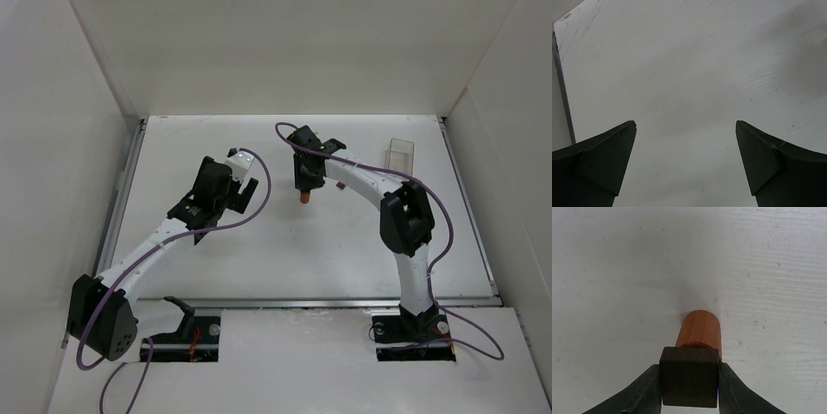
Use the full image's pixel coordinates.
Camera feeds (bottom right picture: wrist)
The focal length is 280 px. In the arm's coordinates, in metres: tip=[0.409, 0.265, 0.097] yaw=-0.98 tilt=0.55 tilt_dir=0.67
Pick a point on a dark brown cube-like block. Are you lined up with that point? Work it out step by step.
Dark brown cube-like block: pixel (690, 376)
Where the gripper would land: (690, 369)
Offset right in the picture ~ 0.001 m
Offset up in the picture ~ 0.000 m
Picture right, in the arm's axes = (cos(yaw), sin(yaw)) = (cos(-0.98), sin(-0.98)) = (0.557, -0.830)
Picture up, in the arm's axes = (-sin(yaw), cos(yaw)) = (0.830, 0.557)
Move = offset right * picture right + offset up * picture up = 0.001 * (0.557, -0.830) + 0.000 * (0.830, 0.557) = (0.001, -0.001) m
New position = tip + move = (0.409, 0.265) + (0.001, -0.001) = (0.410, 0.264) m
Length of the move = sqrt(0.001**2 + (-0.001)**2) = 0.001 m
Lined up (within 0.02 m)? 0.001 < 0.02, so yes
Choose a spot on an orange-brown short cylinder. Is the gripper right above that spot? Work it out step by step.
Orange-brown short cylinder: pixel (698, 329)
Where the gripper would land: (690, 369)
Offset right in the picture ~ 0.004 m
Offset up in the picture ~ 0.013 m
Picture right, in the arm's axes = (cos(yaw), sin(yaw)) = (cos(-0.98), sin(-0.98)) = (0.557, -0.830)
Picture up, in the arm's axes = (-sin(yaw), cos(yaw)) = (0.830, 0.557)
Move = offset right * picture right + offset up * picture up = 0.004 * (0.557, -0.830) + 0.013 * (0.830, 0.557) = (0.013, 0.004) m
New position = tip + move = (0.409, 0.265) + (0.013, 0.004) = (0.422, 0.269) m
Length of the move = sqrt(0.013**2 + 0.004**2) = 0.014 m
Lined up (within 0.02 m)? 0.014 < 0.02, so yes
